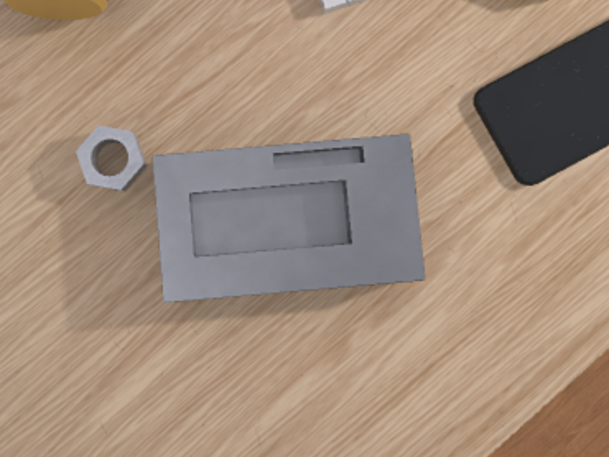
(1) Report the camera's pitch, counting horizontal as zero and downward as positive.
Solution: 85°
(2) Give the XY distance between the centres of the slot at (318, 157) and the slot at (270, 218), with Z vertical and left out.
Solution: 5 cm
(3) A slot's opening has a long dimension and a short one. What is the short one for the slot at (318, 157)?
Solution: 1 cm
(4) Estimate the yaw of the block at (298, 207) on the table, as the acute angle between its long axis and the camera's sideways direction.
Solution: 5°
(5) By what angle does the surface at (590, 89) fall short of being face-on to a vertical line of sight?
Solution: 0°
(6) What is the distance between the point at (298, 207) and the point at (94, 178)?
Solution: 13 cm
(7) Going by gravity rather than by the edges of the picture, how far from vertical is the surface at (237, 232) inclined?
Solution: 90°
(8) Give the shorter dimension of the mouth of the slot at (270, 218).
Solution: 4 cm
